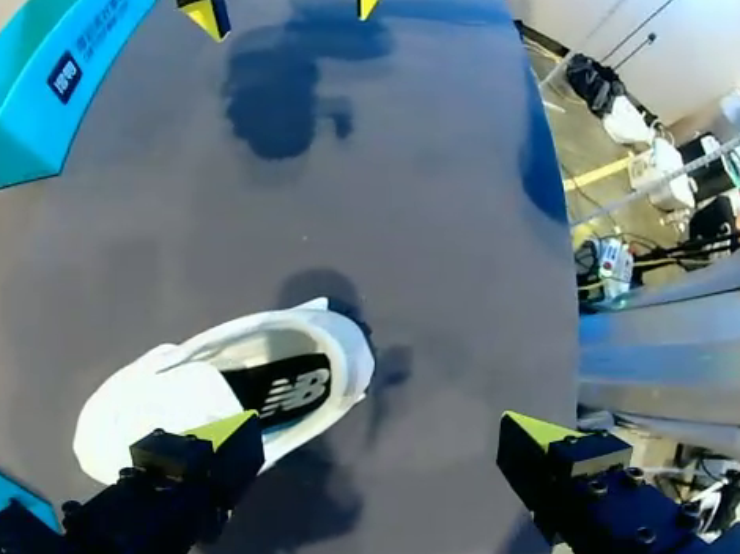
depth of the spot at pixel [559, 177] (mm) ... 375
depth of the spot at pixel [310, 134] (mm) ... 323
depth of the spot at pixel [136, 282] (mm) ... 263
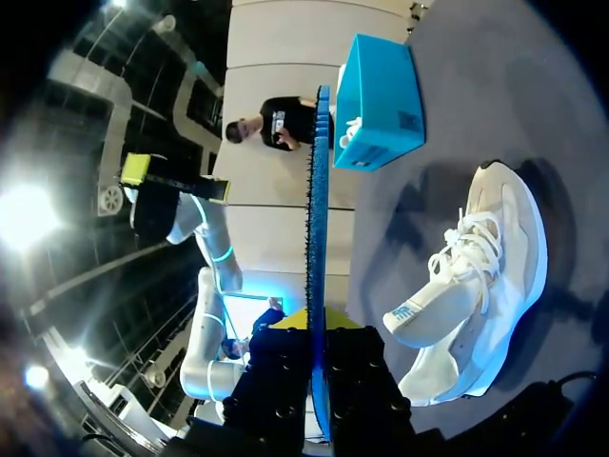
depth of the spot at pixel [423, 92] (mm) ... 303
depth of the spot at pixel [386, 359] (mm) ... 447
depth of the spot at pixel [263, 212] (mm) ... 1670
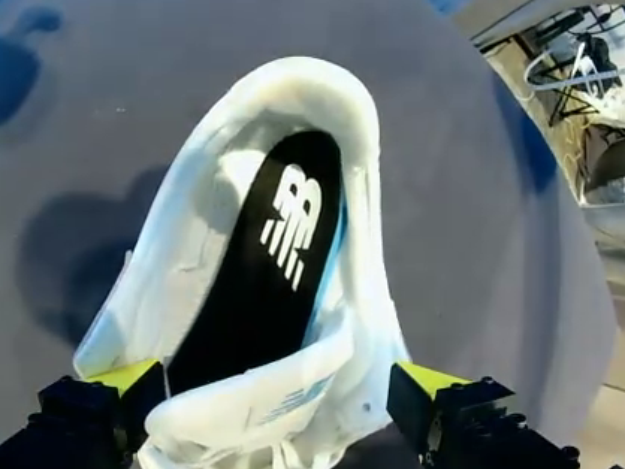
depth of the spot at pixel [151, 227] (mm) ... 103
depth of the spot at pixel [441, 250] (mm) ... 248
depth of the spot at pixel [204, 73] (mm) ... 192
